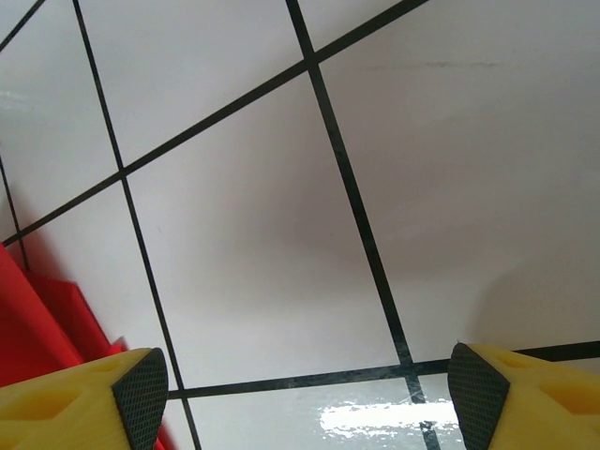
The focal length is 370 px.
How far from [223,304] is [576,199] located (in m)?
0.116

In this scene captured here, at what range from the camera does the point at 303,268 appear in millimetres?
125

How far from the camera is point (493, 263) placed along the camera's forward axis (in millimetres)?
98

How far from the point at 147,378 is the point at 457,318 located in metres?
0.082

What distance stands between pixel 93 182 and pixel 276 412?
13.3 cm

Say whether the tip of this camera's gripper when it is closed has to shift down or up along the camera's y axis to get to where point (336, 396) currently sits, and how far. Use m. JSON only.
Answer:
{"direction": "down", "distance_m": 0.021}

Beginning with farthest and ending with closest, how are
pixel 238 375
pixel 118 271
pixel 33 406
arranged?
pixel 118 271 > pixel 238 375 > pixel 33 406

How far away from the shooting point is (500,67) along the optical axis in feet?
0.306

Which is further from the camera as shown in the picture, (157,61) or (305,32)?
(157,61)

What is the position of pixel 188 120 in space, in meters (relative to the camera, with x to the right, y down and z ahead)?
(-0.043, -0.042, 0.143)

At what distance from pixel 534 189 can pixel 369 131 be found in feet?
0.152

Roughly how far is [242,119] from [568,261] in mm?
107

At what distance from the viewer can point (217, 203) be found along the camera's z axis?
140 millimetres

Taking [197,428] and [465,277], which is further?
[197,428]

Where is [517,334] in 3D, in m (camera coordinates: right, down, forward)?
(0.057, 0.028, 0.096)

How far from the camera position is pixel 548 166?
0.090 metres

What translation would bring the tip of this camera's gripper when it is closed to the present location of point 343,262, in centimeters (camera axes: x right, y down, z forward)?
(1.2, -2.4, 2.5)

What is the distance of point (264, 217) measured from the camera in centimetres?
13.1

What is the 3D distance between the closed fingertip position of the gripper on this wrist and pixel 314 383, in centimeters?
3.9

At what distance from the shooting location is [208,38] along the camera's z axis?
136 mm

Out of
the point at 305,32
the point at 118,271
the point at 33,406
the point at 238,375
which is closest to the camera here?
the point at 33,406

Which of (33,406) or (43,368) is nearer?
(33,406)

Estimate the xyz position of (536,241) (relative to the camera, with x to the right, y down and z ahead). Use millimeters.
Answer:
(60, 3, 93)

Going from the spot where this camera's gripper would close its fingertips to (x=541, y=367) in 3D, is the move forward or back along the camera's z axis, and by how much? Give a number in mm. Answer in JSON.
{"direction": "back", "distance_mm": 18}

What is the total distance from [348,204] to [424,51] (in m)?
0.048

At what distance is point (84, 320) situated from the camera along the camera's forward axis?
0.185 metres

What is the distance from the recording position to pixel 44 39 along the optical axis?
0.184 m
